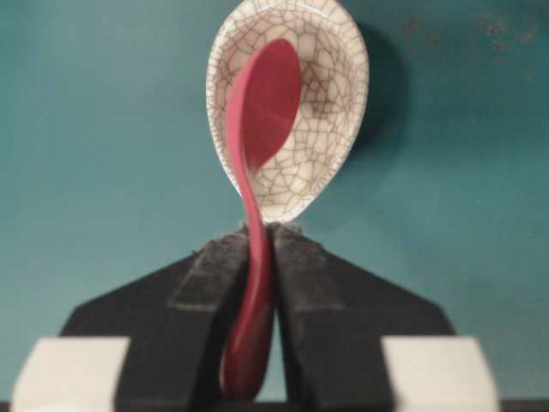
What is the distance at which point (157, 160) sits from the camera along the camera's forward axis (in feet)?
0.841

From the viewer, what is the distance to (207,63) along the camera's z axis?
24.6cm

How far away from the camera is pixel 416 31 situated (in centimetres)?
22.3

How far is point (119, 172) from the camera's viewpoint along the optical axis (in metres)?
0.261

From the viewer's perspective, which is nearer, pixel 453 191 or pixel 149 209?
pixel 453 191

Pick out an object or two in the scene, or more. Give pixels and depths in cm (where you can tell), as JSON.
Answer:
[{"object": "red spoon", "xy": [262, 112]}, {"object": "small crackled dish", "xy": [331, 102], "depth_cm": 22.3}]

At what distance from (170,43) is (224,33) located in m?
0.046

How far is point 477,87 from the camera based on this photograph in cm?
22.0

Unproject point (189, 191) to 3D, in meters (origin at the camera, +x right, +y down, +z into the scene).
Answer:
(-0.037, -0.010, 0.254)

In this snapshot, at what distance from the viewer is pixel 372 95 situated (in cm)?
23.0

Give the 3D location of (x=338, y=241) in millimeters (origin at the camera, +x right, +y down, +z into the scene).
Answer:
(29, 12, 239)

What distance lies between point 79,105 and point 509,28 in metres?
0.190

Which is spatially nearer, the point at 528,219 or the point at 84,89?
the point at 528,219

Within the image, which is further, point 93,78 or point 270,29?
point 93,78

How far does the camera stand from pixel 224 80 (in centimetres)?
22.1

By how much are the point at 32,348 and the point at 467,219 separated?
0.218m

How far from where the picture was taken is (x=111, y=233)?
0.265 metres

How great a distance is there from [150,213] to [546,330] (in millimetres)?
177
